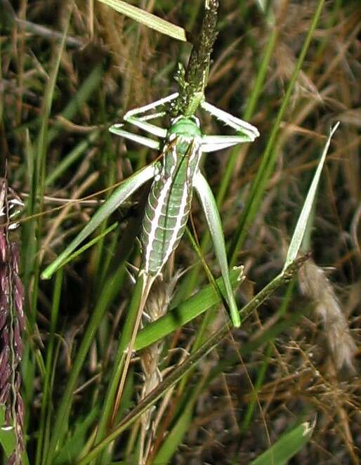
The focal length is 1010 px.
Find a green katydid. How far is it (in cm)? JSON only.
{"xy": [168, 194], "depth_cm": 26.3}
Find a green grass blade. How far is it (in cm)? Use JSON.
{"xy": [307, 207], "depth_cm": 27.4}
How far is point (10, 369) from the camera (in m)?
0.26
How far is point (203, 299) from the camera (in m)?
0.29
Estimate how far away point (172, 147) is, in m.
0.26
